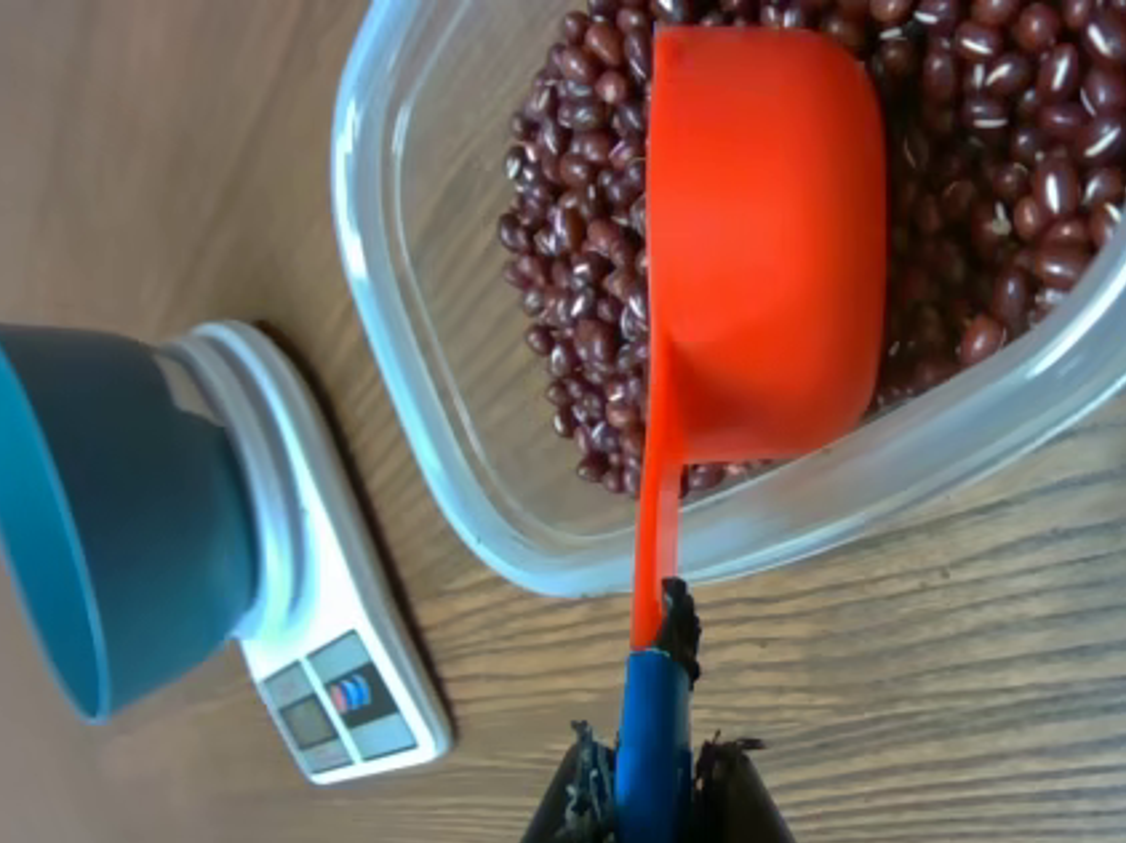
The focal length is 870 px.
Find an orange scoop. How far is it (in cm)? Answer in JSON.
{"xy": [767, 241], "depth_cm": 11.0}
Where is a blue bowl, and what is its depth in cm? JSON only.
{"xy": [116, 494], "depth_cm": 30.1}
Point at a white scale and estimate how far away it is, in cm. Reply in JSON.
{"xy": [340, 678], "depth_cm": 37.8}
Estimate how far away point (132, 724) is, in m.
0.790
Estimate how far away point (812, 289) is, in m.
0.111
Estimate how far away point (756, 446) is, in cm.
12.2
